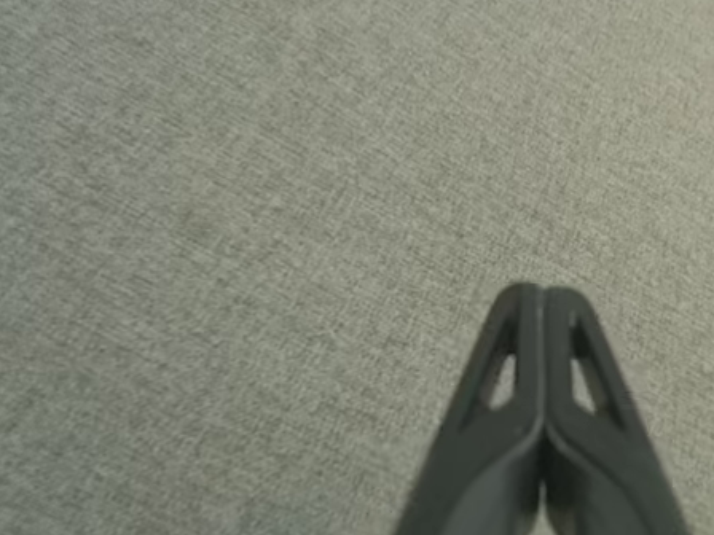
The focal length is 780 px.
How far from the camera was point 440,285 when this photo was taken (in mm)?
178

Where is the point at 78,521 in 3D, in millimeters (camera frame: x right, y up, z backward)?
(-44, -41, -138)

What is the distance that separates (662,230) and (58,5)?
0.159 meters

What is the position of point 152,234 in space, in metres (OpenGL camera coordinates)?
(-0.039, 0.006, -0.165)

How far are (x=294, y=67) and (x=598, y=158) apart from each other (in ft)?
0.286

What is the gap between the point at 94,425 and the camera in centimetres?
14.5

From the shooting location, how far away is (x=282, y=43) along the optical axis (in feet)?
0.667

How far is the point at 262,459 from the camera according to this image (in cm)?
14.9

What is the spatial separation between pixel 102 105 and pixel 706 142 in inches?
6.99

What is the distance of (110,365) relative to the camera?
15.0cm

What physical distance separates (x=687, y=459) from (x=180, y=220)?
0.407 ft

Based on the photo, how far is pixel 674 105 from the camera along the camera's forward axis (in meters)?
0.246

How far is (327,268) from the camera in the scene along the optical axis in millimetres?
172

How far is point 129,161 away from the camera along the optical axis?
0.172 metres

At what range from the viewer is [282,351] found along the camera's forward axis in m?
0.160

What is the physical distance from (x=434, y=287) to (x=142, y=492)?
0.237 ft

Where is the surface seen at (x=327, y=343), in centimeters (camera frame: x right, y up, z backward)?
(-0.5, -1.5, -16.3)
